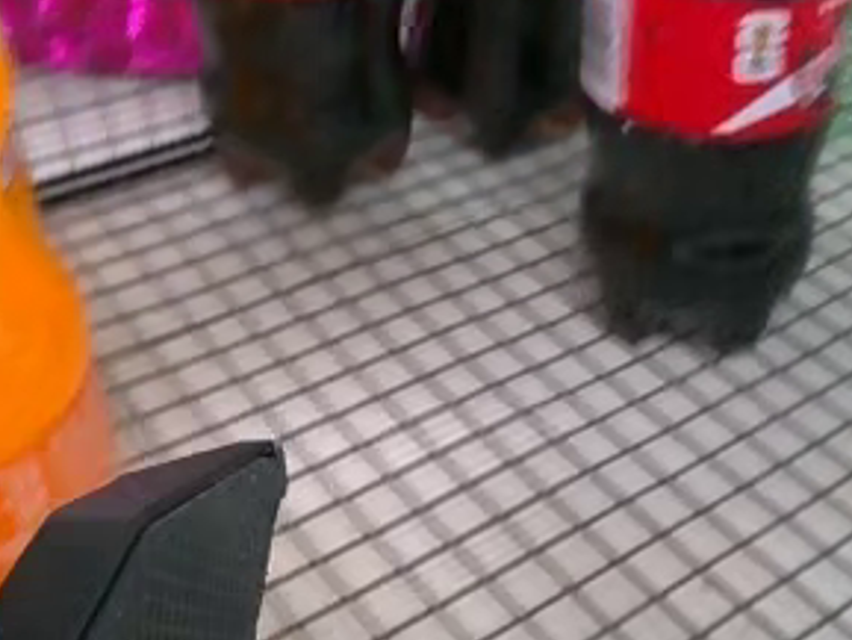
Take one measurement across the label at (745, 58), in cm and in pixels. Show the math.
Real size ≈ 5.6 cm
Edges: (584, 45), (836, 66)
Apparent size = √((836 − 584)² + (66 − 45)²) = 253 px
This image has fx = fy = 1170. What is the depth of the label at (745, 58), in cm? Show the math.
Distance = focal length × real size ÷ apparent size = 1170 × 5.6 ÷ 253 = 25.9 cm
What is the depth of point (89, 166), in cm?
34.8
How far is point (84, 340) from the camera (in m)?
0.185
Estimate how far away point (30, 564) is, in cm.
7.5
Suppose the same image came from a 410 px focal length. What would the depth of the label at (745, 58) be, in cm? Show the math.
Distance = focal length × real size ÷ apparent size = 410 × 5.6 ÷ 253 = 9.1 cm
